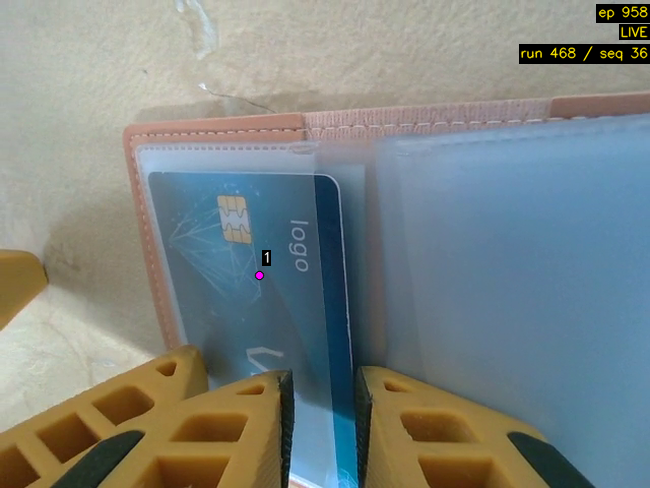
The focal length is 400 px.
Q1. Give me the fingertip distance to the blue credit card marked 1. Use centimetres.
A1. That's about 3.0 centimetres.

